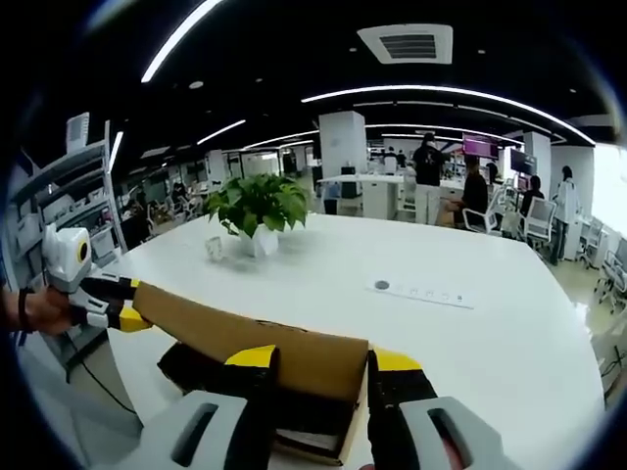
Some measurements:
[request] Kindly provide the distance between point (386, 276) and point (290, 220). Give it in m. No need to be exact. Answer in JSON.
[reply] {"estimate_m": 0.39}
[request] What distance separates point (290, 220) from the camera? Give it in m. No need to be exact. Answer in JSON.
[reply] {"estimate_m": 0.73}
[request] Need depth of point (174, 268) from the camera. Give it in m. No need to be exact. Answer in JSON.
[reply] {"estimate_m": 0.69}
